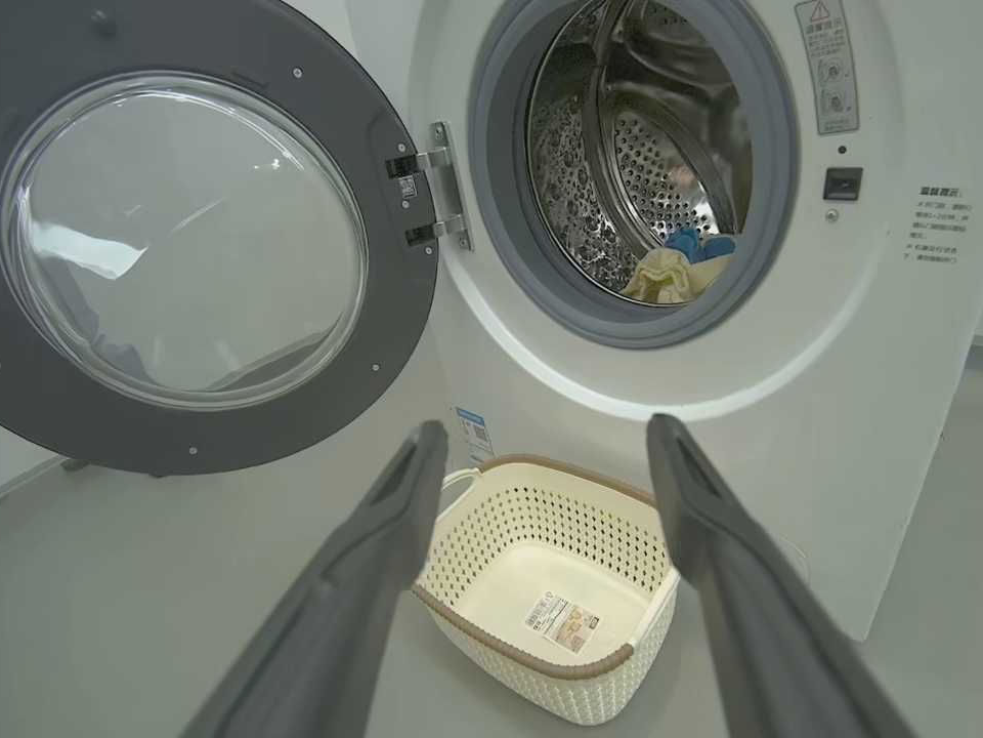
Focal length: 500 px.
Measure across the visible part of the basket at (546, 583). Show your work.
Physical size ~ 23.8 cm
Edges: (511, 690), (584, 470)
Apparent size = sqrt((584 - 511)**2 + (690 - 470)**2) = 232 px
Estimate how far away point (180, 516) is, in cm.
84.8
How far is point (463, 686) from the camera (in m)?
0.54
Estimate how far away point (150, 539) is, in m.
0.81
